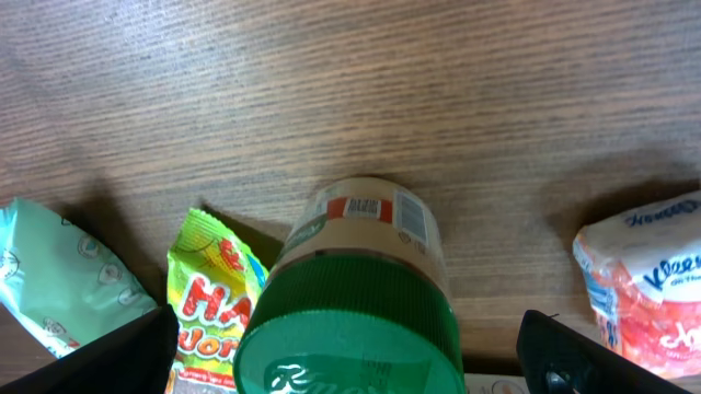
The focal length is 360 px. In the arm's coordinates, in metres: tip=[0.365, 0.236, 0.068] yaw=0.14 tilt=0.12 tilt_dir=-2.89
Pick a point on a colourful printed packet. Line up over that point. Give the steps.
Colourful printed packet: at (217, 274)
Going straight down, the gripper lands at: (346, 326)
Gap right in the image ≈ -0.073 m
Gap up in the image ≈ -0.038 m (as if seen from straight overhead; perspective puts the point's pixel above the landing spot)
Image right, in the arm's axes = (cos(yaw), sin(yaw)) = (cos(0.14), sin(0.14)) = (0.990, 0.140)
Image up, in the arm's axes = (-sin(yaw), cos(yaw)) = (-0.140, 0.990)
Move = gap right × image right + gap up × image up = -0.073 × (0.990, 0.140) + (-0.038) × (-0.140, 0.990) = (-0.067, -0.048) m
Goal = tip + move = (0.365, 0.236) + (-0.067, -0.048) = (0.298, 0.188) m
Length of the move = √((-0.067)² + (-0.048)²) = 0.082 m
Lined up before the move (within 0.02 m)? 0.082 ≥ 0.02, so no
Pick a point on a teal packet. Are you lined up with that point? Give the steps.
Teal packet: at (73, 296)
Going straight down, the gripper lands at: (346, 326)
Gap right in the image ≈ -0.140 m
Gap up in the image ≈ -0.046 m (as if seen from straight overhead; perspective puts the point's pixel above the landing spot)
Image right, in the arm's axes = (cos(yaw), sin(yaw)) = (cos(0.14), sin(0.14)) = (0.990, 0.140)
Image up, in the arm's axes = (-sin(yaw), cos(yaw)) = (-0.140, 0.990)
Move = gap right × image right + gap up × image up = -0.140 × (0.990, 0.140) + (-0.046) × (-0.140, 0.990) = (-0.132, -0.065) m
Goal = tip + move = (0.365, 0.236) + (-0.132, -0.065) = (0.233, 0.171) m
Length of the move = √((-0.132)² + (-0.065)²) = 0.147 m
Lined up (within 0.02 m)? 0.147 ≥ 0.02, so no
